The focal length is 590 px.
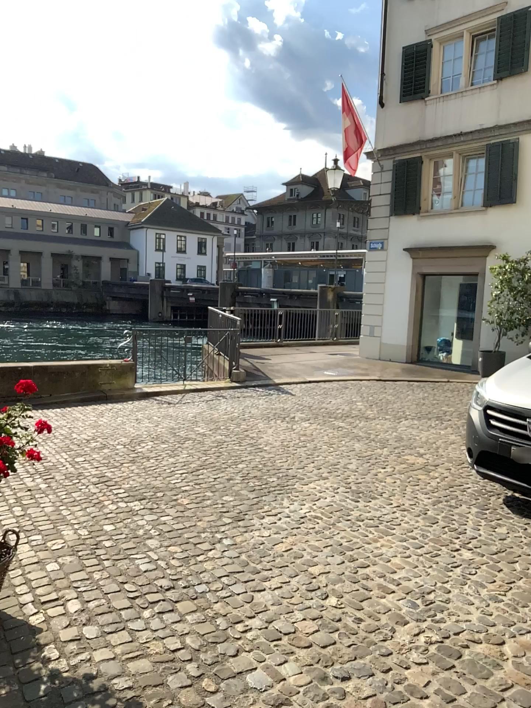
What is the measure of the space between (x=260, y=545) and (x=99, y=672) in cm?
139

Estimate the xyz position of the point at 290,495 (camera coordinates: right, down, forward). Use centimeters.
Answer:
(18, 108, 448)

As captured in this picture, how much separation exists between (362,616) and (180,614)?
853 millimetres

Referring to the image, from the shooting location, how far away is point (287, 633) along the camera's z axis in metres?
2.62

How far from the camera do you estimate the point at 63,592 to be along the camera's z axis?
2975 mm

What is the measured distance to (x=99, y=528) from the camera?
3.87 m

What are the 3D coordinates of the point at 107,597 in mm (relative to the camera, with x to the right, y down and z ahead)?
(-785, 1214, 2922)

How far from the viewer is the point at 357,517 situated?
13.3 ft

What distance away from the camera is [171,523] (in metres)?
3.96

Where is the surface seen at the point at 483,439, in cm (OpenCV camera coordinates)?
(168, 68, 457)

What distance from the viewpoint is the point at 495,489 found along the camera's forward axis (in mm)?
4656

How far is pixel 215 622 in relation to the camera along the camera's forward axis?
270cm

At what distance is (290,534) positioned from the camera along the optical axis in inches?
148

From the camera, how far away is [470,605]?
9.51ft

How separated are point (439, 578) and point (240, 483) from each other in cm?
195
